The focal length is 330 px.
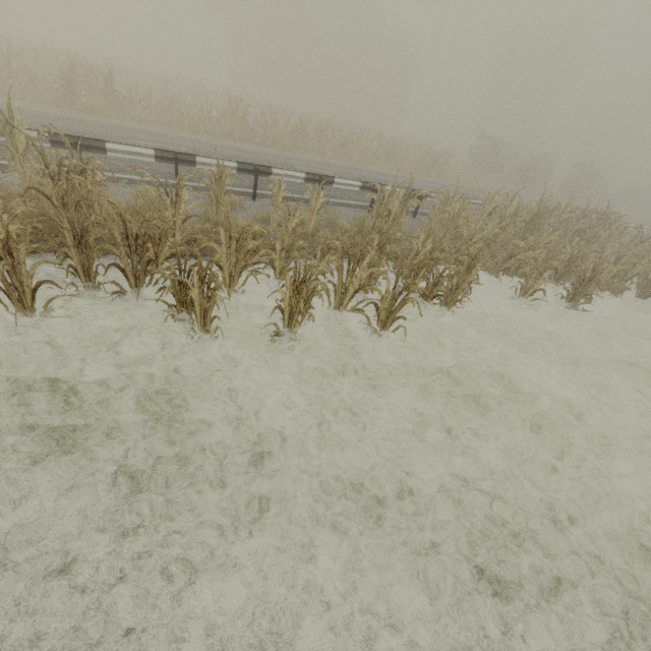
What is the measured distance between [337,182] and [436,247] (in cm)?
475

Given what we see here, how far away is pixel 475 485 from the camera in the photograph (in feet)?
14.2

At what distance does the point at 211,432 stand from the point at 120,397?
50.5 inches

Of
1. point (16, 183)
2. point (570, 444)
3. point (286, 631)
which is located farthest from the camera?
point (16, 183)

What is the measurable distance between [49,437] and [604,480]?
747 cm

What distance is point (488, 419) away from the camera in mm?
5426

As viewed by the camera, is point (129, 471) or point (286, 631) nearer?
point (286, 631)

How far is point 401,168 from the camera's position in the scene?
73.8 ft

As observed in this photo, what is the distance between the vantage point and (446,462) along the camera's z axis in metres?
4.53

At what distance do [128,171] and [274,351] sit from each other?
675cm

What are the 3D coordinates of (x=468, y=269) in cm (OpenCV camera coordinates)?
(332, -131, 757)

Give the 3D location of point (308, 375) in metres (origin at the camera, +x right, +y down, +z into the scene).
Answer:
(-0.27, 0.82, 5.29)

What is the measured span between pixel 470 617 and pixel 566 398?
4.90 metres

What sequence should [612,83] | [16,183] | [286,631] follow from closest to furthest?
[286,631] → [16,183] → [612,83]

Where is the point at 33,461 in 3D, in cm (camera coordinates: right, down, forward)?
(-302, 140, 336)

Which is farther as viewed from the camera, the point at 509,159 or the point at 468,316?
the point at 509,159

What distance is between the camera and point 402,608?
3.07 metres

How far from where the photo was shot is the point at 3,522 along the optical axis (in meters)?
2.91

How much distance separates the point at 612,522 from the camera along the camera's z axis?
4.36 meters

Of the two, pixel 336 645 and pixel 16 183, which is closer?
pixel 336 645

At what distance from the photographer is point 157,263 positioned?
18.3 feet
